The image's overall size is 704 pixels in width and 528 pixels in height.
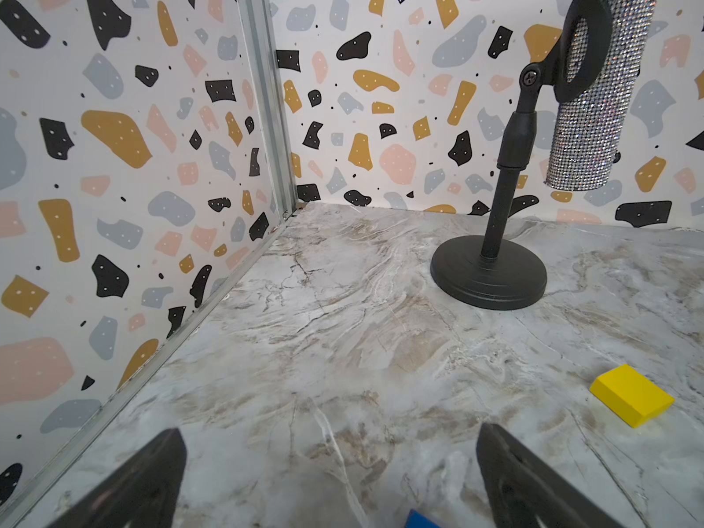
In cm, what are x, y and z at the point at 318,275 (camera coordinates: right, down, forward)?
(-4.2, 1.4, 35.4)

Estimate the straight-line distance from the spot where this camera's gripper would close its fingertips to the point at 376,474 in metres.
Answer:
0.12

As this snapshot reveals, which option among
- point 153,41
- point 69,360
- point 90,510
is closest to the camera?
point 90,510

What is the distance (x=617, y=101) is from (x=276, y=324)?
12.10 inches

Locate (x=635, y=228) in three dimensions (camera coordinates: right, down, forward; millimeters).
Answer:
(395, -46, 447)

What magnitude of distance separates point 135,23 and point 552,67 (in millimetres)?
368

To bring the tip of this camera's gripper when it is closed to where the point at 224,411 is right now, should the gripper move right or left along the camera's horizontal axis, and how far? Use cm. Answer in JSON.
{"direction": "left", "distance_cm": 9.4}

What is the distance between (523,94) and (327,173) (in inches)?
13.01

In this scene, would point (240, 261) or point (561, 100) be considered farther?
point (240, 261)

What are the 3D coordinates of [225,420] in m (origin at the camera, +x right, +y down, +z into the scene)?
(-0.097, 0.112, 0.216)

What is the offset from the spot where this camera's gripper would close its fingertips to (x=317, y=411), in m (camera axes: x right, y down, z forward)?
(-0.020, 0.050, 0.129)

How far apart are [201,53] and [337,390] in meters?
0.39

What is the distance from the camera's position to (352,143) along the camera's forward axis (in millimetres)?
490

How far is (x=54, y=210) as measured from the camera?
0.23 meters

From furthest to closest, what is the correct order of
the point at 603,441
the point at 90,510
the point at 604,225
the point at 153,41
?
the point at 604,225 → the point at 153,41 → the point at 603,441 → the point at 90,510

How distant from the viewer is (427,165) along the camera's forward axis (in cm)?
47.7

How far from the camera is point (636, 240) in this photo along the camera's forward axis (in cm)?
38.6

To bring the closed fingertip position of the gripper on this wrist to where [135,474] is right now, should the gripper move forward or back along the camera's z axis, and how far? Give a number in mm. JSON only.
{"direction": "back", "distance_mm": 23}

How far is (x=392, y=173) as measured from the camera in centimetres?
49.8

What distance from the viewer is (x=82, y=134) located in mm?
249

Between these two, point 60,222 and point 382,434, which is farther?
point 60,222

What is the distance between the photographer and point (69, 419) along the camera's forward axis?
25.1 centimetres

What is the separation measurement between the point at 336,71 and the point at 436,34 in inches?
5.40

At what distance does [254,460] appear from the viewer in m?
0.19

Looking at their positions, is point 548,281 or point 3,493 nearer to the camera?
point 3,493

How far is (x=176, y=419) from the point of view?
21.7 cm

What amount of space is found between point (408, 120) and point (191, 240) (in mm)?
343
